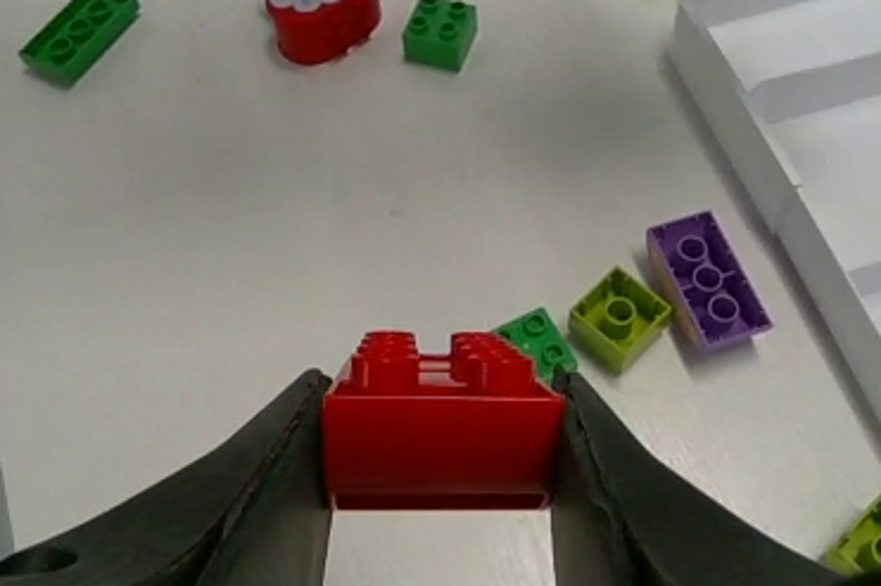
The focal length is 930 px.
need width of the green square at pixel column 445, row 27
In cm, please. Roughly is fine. 4
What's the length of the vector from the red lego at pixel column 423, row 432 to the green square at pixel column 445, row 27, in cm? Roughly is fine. 39
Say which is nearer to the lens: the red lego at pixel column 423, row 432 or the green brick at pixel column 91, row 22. red lego
